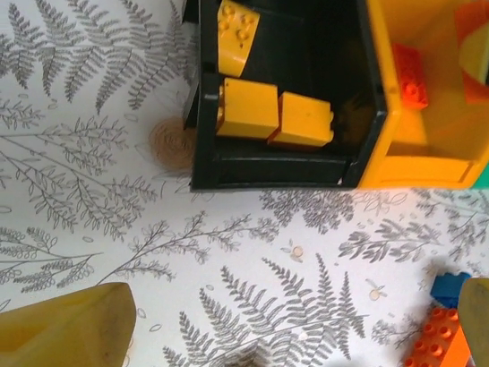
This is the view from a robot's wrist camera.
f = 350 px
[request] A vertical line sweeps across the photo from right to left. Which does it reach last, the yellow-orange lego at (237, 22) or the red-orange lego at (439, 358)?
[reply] The yellow-orange lego.
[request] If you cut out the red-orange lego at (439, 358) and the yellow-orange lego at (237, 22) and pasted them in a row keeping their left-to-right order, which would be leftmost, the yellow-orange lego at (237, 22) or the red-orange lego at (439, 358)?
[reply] The yellow-orange lego.
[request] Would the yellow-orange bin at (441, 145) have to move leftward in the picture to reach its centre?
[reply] Yes.
